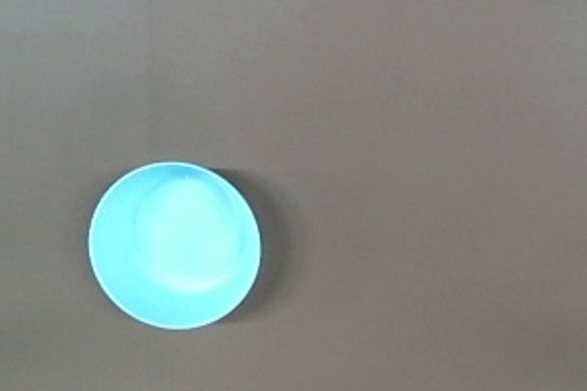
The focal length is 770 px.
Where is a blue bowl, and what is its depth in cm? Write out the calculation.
Location: (175, 245)
Opposite edges: (88, 246), (260, 246)
Apparent size = 260 - 88 = 172 px
True size ≈ 12.1 cm
Depth = focal length · true size / apparent size = 770 · 12.1 / 172 = 54.2 cm
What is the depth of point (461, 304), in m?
0.58
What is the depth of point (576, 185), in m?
0.57
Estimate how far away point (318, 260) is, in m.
0.58
